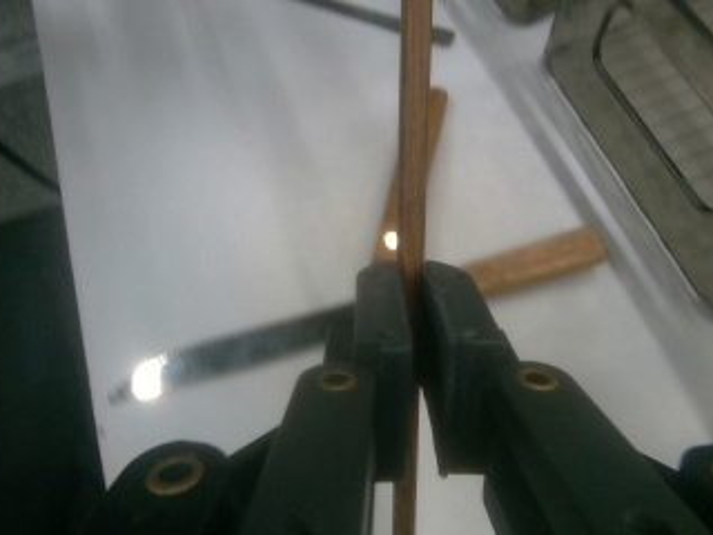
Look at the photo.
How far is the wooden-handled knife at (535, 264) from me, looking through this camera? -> 0.188 m
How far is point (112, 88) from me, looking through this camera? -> 0.256 m
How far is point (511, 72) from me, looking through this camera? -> 0.237 m
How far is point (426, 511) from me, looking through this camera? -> 0.173 m
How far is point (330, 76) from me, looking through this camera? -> 0.246 m
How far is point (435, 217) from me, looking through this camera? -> 0.213 m
